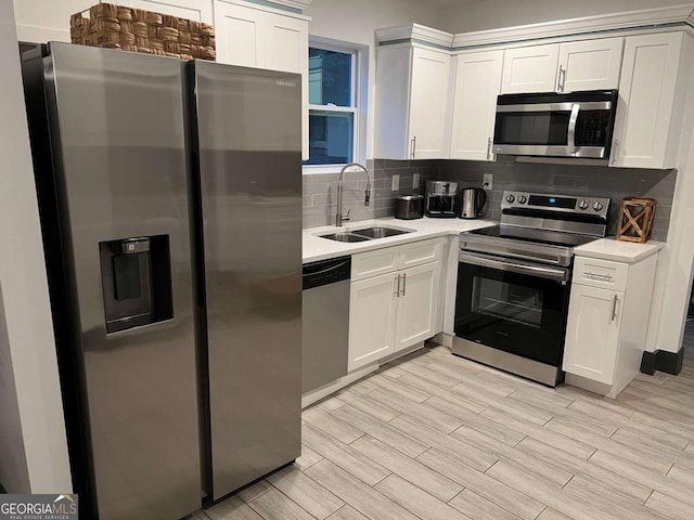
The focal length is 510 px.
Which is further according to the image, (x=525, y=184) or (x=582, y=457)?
(x=525, y=184)

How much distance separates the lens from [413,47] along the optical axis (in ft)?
12.0

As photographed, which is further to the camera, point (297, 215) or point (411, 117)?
point (411, 117)

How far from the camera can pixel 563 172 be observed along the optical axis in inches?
149

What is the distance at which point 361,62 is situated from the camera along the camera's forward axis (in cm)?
383

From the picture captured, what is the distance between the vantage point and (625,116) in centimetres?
318

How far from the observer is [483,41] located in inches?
148

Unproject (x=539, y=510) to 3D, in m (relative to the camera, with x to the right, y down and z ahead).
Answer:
(0.84, 1.09, 2.22)

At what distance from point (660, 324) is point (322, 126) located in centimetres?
274

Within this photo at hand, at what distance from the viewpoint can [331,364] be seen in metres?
3.03

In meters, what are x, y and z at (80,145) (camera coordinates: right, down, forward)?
(-0.81, -0.35, 1.55)

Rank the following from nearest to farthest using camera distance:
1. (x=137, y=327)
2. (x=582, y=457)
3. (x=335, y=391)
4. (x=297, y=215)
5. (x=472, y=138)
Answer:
1. (x=137, y=327)
2. (x=297, y=215)
3. (x=582, y=457)
4. (x=335, y=391)
5. (x=472, y=138)

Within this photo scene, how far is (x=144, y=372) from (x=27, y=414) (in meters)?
0.37

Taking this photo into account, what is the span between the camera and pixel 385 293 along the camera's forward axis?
130 inches

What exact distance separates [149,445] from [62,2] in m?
1.76

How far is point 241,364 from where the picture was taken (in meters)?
2.12

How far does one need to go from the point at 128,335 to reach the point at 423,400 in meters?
1.94

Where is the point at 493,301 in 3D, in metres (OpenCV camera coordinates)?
(1.01, 0.29, 3.52)

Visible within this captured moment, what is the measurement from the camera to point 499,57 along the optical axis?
12.1 feet

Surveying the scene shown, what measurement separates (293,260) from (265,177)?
39cm

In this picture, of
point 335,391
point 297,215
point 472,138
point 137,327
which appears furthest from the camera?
point 472,138

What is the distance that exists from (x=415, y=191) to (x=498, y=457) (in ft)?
8.12

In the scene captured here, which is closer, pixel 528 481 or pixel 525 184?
pixel 528 481
